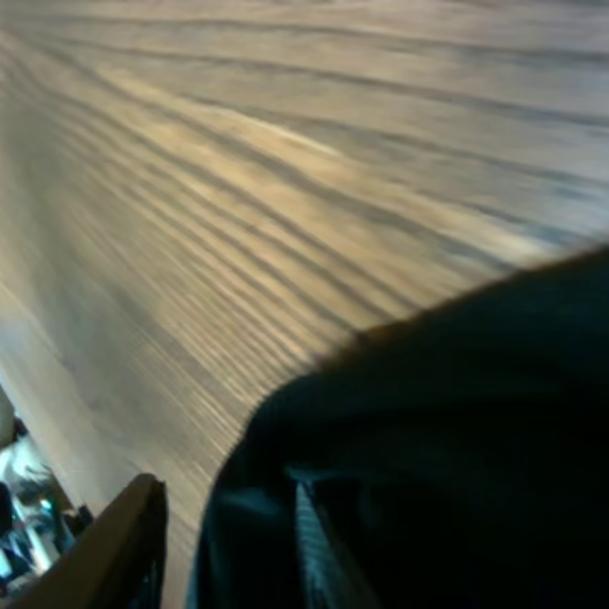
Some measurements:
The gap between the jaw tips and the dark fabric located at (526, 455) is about 2 in.
